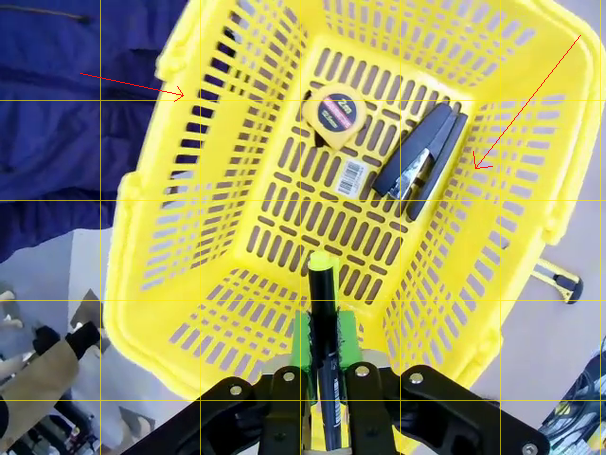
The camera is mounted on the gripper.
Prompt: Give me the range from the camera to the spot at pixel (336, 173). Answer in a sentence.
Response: I'd estimate 0.363 m.

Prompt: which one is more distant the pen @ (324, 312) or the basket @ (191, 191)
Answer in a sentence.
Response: The basket, it's more distant.

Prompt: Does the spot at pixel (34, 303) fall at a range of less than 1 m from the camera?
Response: No

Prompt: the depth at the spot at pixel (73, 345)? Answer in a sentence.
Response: The camera is 1.410 m from the spot at pixel (73, 345).

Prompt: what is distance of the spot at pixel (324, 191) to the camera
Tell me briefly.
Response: Looks like 0.370 m.

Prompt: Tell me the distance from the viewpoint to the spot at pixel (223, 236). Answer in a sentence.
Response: It's 0.359 m away.

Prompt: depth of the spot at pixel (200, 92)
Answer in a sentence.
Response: It's 0.218 m away.

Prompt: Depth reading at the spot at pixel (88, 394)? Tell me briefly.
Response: About 1.846 m from the camera.

